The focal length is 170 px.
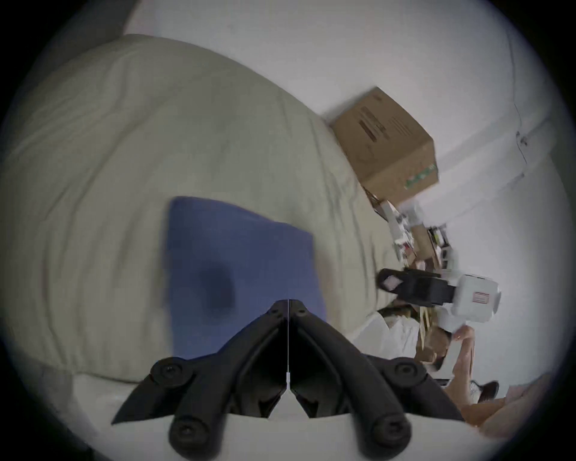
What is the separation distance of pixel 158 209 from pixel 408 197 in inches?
53.90

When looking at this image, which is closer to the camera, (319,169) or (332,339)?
(332,339)

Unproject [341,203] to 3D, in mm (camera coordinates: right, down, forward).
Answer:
(168, -88, 521)

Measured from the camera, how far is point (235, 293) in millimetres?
186

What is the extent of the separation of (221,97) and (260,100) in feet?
0.656

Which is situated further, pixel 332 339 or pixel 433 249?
pixel 433 249

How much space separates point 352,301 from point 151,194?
0.421m

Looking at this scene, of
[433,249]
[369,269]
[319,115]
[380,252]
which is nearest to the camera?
[369,269]

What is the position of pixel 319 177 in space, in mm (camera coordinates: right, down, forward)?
(93, -163, 495)

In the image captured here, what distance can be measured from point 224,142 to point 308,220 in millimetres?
231

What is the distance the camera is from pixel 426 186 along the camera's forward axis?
3.018 ft

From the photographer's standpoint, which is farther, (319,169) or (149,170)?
(319,169)

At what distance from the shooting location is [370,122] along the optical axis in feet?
2.798

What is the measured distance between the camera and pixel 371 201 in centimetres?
88.4

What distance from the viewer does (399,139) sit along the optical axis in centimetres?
71.4

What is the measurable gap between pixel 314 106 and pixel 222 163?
41.69 inches

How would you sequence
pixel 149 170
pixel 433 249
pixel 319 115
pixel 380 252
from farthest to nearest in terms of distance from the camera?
pixel 433 249
pixel 319 115
pixel 380 252
pixel 149 170

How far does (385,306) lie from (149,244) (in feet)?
2.110

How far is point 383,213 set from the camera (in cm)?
100.0

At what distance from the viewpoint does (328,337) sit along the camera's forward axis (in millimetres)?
66

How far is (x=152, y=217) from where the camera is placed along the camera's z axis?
0.155 meters

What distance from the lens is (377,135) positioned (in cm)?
81.6

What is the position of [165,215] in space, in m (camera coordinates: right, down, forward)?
(-0.144, -0.019, 0.167)
